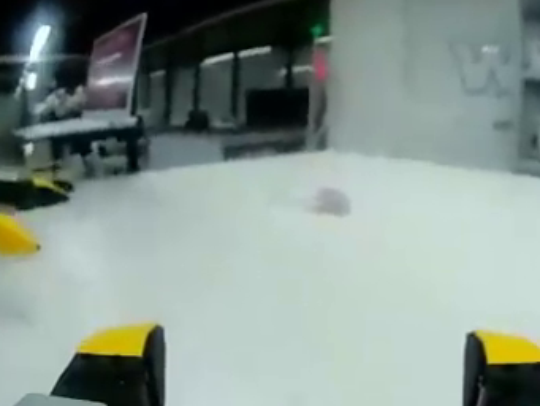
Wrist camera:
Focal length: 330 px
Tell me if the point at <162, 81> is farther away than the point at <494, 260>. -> Yes
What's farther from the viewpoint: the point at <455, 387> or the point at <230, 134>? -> point at <230, 134>
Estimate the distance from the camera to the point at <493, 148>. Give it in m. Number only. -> 2.24
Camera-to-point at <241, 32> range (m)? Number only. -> 3.73
